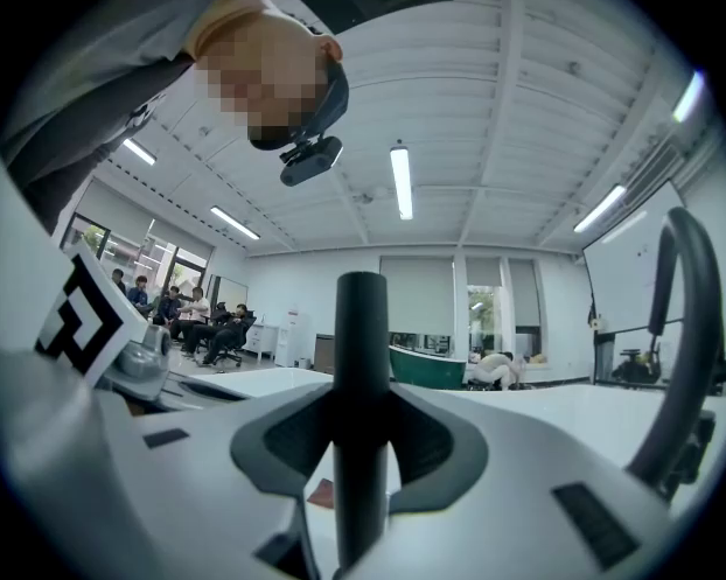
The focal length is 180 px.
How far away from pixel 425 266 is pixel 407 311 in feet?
3.191

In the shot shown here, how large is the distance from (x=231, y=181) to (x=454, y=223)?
12.516ft

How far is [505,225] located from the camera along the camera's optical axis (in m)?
2.578

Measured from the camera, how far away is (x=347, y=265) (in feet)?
12.223

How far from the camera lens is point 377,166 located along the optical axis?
199.4cm

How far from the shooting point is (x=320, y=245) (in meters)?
3.849

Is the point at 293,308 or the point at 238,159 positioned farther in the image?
the point at 293,308

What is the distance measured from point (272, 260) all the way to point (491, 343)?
531.6 cm

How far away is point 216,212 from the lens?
238.0 cm

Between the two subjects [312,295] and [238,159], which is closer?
[238,159]

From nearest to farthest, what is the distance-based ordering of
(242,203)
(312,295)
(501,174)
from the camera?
(501,174) → (242,203) → (312,295)

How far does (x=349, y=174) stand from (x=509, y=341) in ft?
12.434

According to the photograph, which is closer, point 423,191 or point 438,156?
point 438,156

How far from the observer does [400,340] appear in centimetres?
327.2

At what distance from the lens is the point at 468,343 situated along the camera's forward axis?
9.181 ft

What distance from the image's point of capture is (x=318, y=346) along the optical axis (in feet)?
9.372

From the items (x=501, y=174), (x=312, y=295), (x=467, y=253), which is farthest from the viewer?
(x=312, y=295)

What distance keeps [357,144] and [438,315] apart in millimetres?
3013

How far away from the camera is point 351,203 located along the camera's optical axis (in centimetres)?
254.3

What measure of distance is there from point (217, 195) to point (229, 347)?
2.699 m

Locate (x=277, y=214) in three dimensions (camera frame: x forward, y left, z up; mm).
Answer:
(3048, 1633, 1454)

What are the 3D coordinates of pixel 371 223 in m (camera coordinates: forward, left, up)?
(3.204, -0.163, 1.249)

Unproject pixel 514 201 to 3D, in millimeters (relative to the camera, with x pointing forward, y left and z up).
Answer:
(2038, -2284, 1362)
